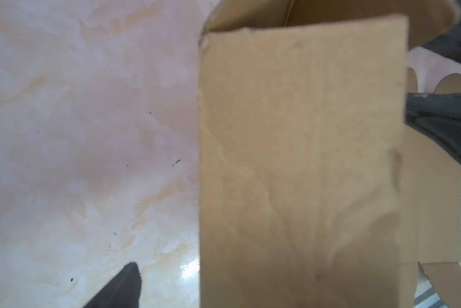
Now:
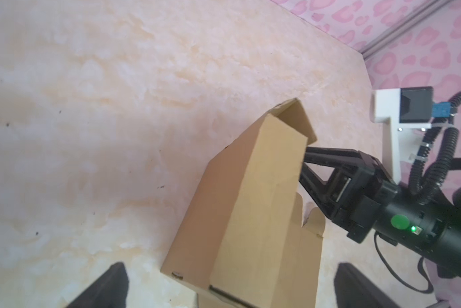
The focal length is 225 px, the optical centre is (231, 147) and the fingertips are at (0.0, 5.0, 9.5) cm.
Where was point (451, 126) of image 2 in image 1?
out of view
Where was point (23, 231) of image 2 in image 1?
[58, 283]
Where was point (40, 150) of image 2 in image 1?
[12, 196]
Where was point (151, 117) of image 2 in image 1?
[111, 68]
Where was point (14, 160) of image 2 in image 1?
out of view
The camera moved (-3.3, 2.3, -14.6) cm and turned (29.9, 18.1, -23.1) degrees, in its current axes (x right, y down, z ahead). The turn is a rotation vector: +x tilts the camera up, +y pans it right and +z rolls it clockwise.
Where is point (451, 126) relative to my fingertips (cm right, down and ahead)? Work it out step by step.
In image 1: out of view, so can't triangulate
Estimated depth ≈ 20.5 cm
Right of the camera ≈ 20.2 cm
Down from the camera ≈ -1.8 cm
From the fingertips = (right, down, depth) - fingertips = (20.2, -1.8, 20.5) - (0.0, 5.0, 9.5) = (20.2, -6.8, 11.0) cm
Between the fingers? no
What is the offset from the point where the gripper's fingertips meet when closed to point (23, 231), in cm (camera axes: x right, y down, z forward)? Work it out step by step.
In image 1: (58, 283)
Lens distortion: small
Without the rotation = (58, 283) rotated by (-29.9, -18.1, 23.1) degrees = (-558, 498)
Parallax in x = -558 - 23 = -581 px
Pixels from centre = -558 - 231 = -789 px
Depth = (focal length * move right - pixels from centre * move ahead) / parallax = (225 * (-3.3) - (-789) * (-14.6)) / (-581) = (-742.5 - 11519.4) / (-581) = -12261.9 / (-581) = 21.1 cm
Right of the camera ≈ -19.6 cm
Down from the camera ≈ 7.4 cm
From the fingertips = (right, down, depth) - fingertips = (-19.6, 7.4, 21.1) - (0.0, 5.0, 9.5) = (-19.6, 2.4, 11.6) cm
Between the fingers? no
